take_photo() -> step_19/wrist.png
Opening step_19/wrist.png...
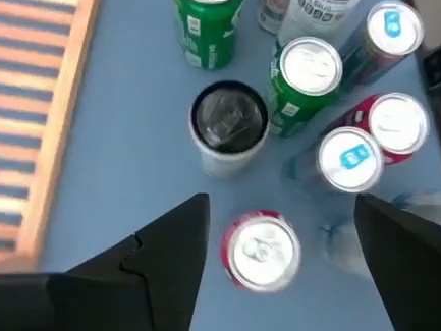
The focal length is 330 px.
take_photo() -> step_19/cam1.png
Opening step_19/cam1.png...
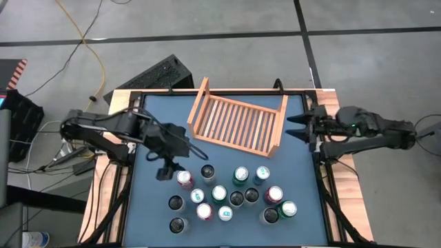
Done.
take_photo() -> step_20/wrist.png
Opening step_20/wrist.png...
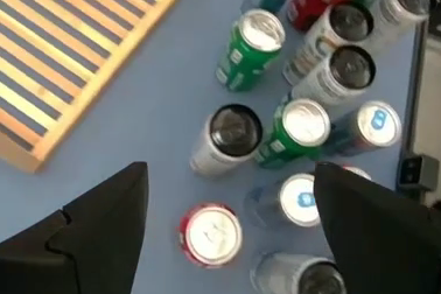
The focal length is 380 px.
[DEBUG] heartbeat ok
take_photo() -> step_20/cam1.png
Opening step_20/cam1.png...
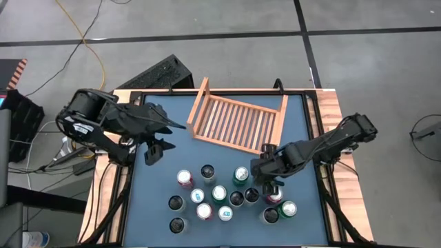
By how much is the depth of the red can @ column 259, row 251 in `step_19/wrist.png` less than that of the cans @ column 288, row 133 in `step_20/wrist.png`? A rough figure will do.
7 in
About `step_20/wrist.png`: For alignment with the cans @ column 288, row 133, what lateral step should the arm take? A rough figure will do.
right: 3 in
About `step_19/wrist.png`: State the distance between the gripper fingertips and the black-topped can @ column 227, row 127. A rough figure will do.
5 in
